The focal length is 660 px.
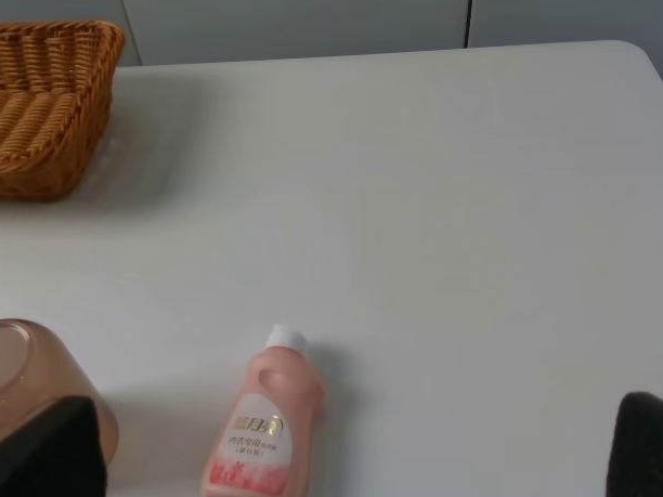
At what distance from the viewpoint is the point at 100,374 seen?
421 mm

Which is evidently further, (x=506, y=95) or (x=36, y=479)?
(x=506, y=95)

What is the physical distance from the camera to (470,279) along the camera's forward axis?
45.8cm

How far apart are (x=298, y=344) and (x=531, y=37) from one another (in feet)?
1.737

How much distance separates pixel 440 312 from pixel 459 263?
1.84 inches

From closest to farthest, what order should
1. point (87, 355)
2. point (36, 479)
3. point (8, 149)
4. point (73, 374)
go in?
1. point (36, 479)
2. point (73, 374)
3. point (87, 355)
4. point (8, 149)

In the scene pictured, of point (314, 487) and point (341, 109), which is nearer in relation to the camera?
point (314, 487)

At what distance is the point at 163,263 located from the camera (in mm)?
482

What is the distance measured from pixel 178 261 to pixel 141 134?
16.2cm

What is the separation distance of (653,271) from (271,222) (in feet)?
0.899

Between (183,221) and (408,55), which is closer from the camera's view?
(183,221)

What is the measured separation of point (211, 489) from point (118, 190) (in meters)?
0.291

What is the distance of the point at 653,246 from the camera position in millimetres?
472

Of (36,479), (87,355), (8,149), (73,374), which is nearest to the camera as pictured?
(36,479)

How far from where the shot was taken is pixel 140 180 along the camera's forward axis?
546 mm

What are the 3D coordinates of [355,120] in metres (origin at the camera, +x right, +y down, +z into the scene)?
(0.022, -0.114, 0.589)

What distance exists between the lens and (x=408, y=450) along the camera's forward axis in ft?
1.230

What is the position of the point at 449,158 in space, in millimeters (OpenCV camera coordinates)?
(98, -75, 548)

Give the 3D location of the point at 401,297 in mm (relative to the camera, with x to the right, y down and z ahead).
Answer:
(48, 33, 450)

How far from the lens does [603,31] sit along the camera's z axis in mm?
743

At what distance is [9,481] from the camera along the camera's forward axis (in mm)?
89

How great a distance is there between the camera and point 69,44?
0.599m

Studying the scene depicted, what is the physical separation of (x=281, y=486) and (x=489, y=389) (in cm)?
14.4
